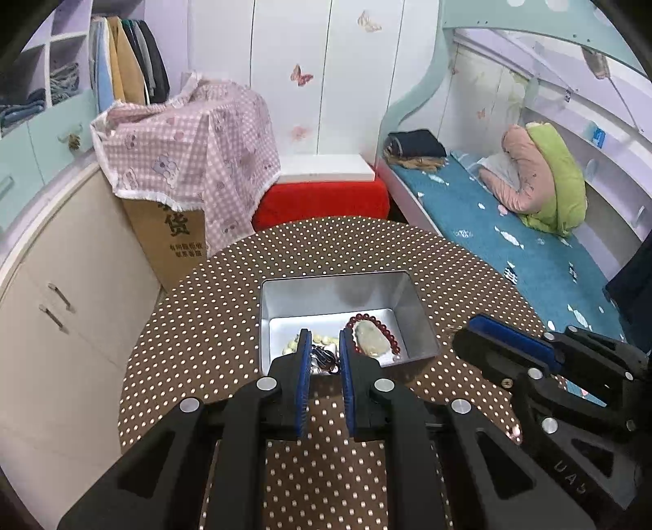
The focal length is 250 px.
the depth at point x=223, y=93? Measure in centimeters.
85.5 centimeters
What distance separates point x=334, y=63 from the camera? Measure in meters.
1.045 meters
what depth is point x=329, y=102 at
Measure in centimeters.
122.7 centimeters
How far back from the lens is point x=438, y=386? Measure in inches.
9.2 inches
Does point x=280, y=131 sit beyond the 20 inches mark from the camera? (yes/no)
Yes
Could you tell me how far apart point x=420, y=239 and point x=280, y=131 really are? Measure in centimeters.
128.1 centimeters
